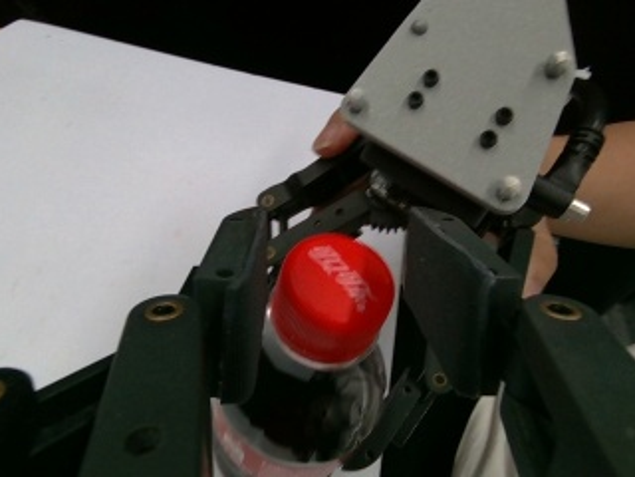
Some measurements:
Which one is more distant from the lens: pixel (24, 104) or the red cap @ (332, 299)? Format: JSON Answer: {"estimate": "pixel (24, 104)"}
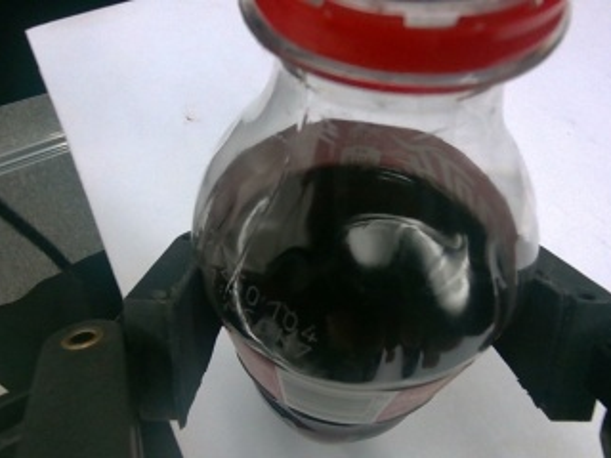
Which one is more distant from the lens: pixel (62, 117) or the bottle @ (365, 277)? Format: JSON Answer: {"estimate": "pixel (62, 117)"}
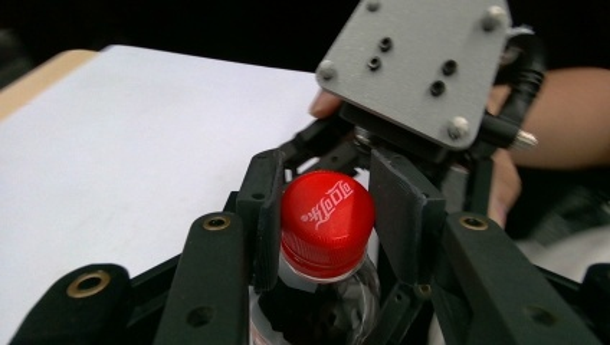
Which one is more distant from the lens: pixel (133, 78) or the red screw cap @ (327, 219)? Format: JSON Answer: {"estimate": "pixel (133, 78)"}
